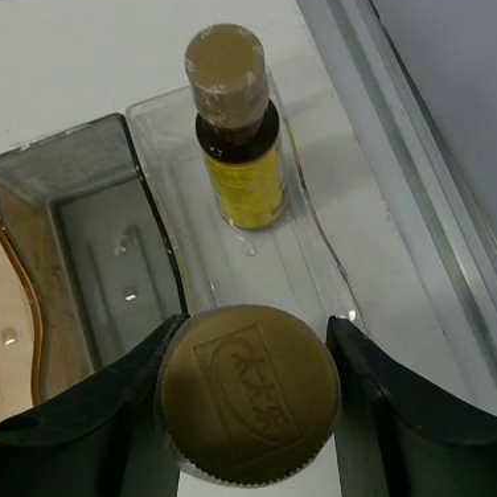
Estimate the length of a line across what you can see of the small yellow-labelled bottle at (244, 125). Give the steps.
Real span ≈ 3.5 cm
Edges: (196, 132), (279, 120)
Span in the image = √((279 − 196)² + (132 − 120)²) = 84 px
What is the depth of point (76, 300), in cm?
31.6
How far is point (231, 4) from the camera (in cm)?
35.6
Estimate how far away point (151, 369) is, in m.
0.102
